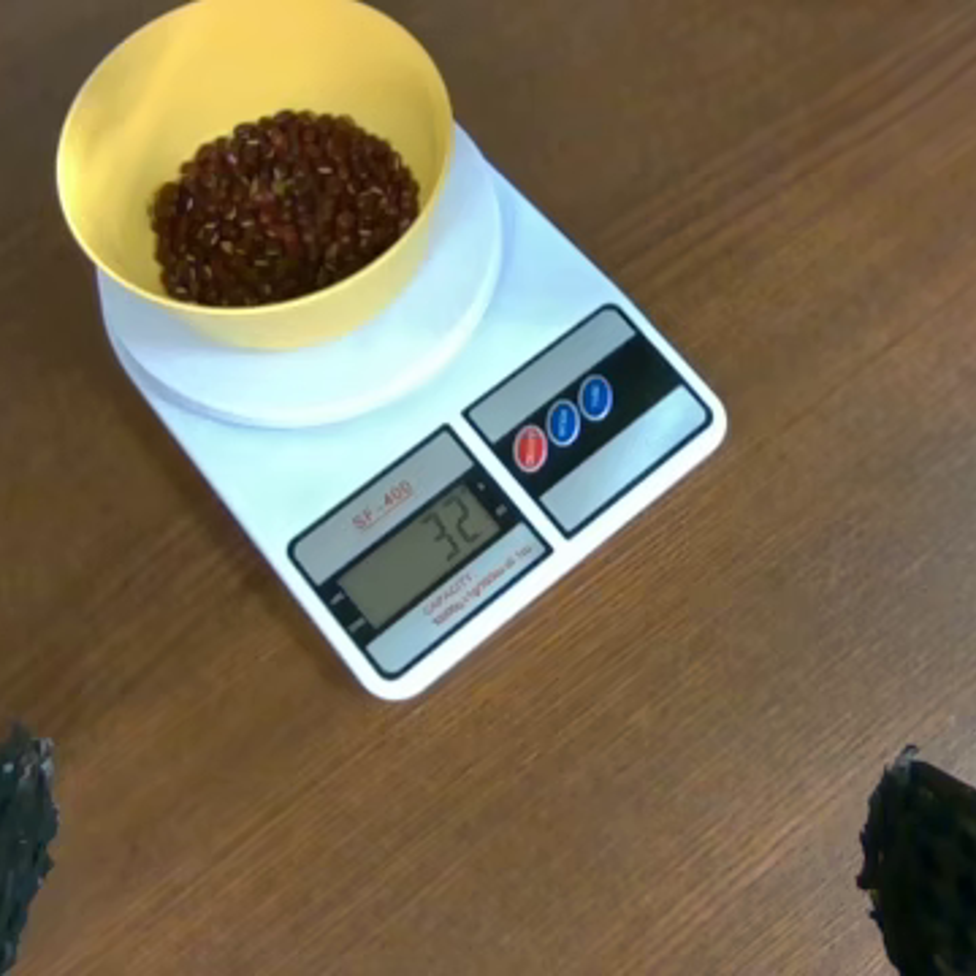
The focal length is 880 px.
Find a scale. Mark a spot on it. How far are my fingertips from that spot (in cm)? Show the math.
Where the fingertips would meet: pixel (465, 801), depth ≈ 9.5 cm
Scale: pixel (432, 456), depth ≈ 29.4 cm
Ahead = object depth - fingertip depth = 29.4 - 9.5 = 19.9 cm
Right of the fingertips ≈ -1.3 cm
Down from the fingertips ≈ -4.5 cm
Distance = sqrt(ahead^2 + right^2 + down^2) = sqrt(19.9^2 + (-1.3)^2 + (-4.5)^2) = 20.4 cm
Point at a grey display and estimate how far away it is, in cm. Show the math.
Location: (402, 567)
Edges: (355, 605), (481, 506)
Apparent size = sqrt((481 - 355)^2 + (605 - 506)^2) = 160 px
True size ≈ 5.2 cm
Distance from the camera = focal length * true size / apparent size = 880 * 5.2 / 160 = 28.6 cm
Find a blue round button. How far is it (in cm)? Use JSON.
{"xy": [595, 389], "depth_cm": 30.2}
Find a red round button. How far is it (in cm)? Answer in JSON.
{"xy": [530, 443], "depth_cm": 29.6}
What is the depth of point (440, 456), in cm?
29.4
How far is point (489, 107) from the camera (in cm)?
37.0
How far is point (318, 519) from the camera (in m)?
0.288
